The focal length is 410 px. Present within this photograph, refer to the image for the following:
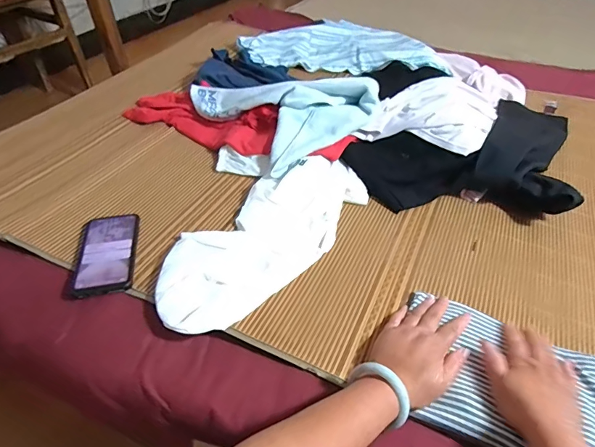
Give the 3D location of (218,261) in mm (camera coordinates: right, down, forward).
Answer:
(-115, 56, 610)

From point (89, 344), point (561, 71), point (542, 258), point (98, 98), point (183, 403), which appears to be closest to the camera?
point (183, 403)

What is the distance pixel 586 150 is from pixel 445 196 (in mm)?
429

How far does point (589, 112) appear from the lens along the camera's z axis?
0.977m

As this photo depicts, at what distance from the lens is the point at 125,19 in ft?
7.159

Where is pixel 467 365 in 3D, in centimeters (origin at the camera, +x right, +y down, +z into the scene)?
(20.8, 17.4, 48.3)

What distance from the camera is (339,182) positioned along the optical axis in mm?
739

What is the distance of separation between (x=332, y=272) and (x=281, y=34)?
0.876m

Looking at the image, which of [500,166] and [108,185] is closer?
[500,166]

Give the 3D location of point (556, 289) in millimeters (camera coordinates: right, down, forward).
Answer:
(397, 101, 596)

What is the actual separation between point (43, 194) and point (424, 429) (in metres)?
0.704

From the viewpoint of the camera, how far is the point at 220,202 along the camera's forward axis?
2.398 feet

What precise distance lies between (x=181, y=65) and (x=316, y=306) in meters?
0.889

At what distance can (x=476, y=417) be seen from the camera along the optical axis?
437 millimetres

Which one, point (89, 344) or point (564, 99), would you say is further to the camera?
point (564, 99)

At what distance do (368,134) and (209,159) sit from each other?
0.321 metres

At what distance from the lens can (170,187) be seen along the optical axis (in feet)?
2.495

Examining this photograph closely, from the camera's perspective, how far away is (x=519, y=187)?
2.269 ft

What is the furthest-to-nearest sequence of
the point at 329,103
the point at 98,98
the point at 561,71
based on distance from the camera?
the point at 561,71 → the point at 98,98 → the point at 329,103

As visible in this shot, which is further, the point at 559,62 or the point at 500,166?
the point at 559,62

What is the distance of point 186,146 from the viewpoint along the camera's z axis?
85.0 cm

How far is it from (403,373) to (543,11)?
1620 mm

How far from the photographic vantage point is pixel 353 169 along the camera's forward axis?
0.777 meters
